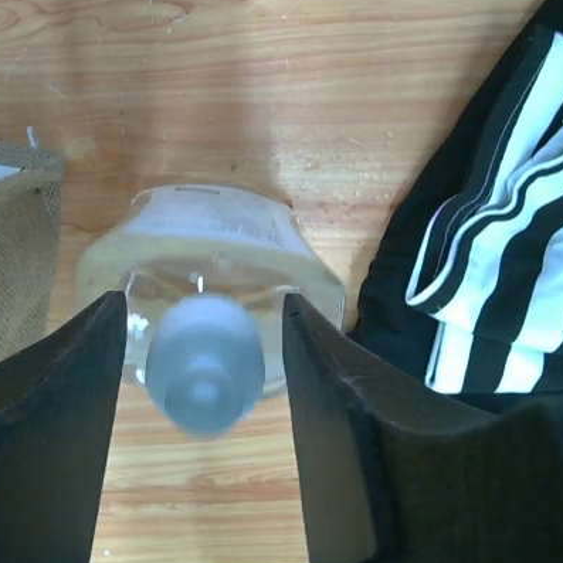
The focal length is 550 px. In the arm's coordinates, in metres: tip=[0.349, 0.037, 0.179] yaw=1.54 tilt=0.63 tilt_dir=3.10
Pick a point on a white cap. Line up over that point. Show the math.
White cap: pixel (204, 360)
Where the gripper would land: (203, 308)
Error right in the picture ≈ 0.001 m
Error up in the picture ≈ -0.008 m
Picture right, in the arm's axes = (cos(yaw), sin(yaw)) = (cos(1.54), sin(1.54)) = (0.031, 1.000)
Picture up, in the arm's axes = (-sin(yaw), cos(yaw)) = (-1.000, 0.031)
Move = error right * picture right + error up * picture up = 0.001 * (0.031, 1.000) + (-0.008) * (-1.000, 0.031) = (0.008, 0.001) m
Goal = tip + move = (0.349, 0.037) + (0.008, 0.001) = (0.357, 0.038) m
Distance to move = sqrt(0.008^2 + 0.001^2) = 0.008 m
Lined up to begin with (within 0.02 m)? 0.008 < 0.02, so yes
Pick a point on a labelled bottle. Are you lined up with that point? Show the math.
Labelled bottle: pixel (204, 260)
Where the gripper would land: (203, 308)
Error right in the picture ≈ 0.000 m
Error up in the picture ≈ 0.004 m
Picture right, in the arm's axes = (cos(yaw), sin(yaw)) = (cos(1.54), sin(1.54)) = (0.031, 1.000)
Picture up, in the arm's axes = (-sin(yaw), cos(yaw)) = (-1.000, 0.031)
Move = error right * picture right + error up * picture up = 0.000 * (0.031, 1.000) + 0.004 * (-1.000, 0.031) = (-0.004, 0.000) m
Goal = tip + move = (0.349, 0.037) + (-0.004, 0.000) = (0.345, 0.037) m
Distance to move = sqrt((-0.004)^2 + 0.000^2) = 0.004 m
Lined up (within 0.02 m)? 0.004 < 0.02, so yes
